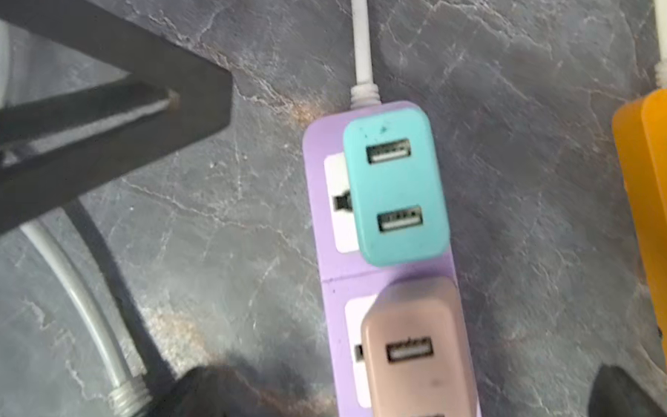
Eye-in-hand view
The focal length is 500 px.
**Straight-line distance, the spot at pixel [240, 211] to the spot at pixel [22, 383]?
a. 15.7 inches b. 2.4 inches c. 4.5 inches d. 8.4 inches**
c

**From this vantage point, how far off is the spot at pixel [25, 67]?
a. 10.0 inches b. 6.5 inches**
a

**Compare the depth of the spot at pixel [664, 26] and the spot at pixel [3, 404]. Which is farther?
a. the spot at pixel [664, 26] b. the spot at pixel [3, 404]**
b

